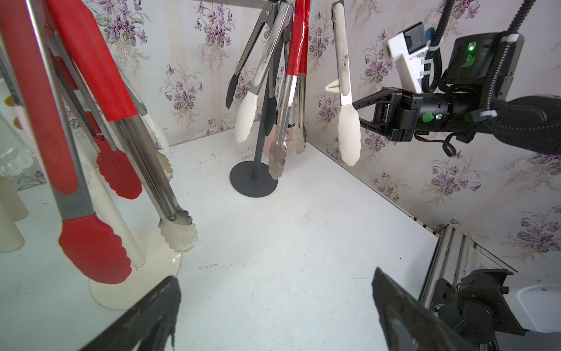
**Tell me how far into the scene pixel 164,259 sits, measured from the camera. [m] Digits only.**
0.372

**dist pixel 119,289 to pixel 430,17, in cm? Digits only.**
87.4

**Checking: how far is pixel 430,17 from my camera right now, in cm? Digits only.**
50.1

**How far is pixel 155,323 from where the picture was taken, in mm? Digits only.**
78

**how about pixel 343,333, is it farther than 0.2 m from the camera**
Yes

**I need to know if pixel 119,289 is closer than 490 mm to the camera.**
Yes

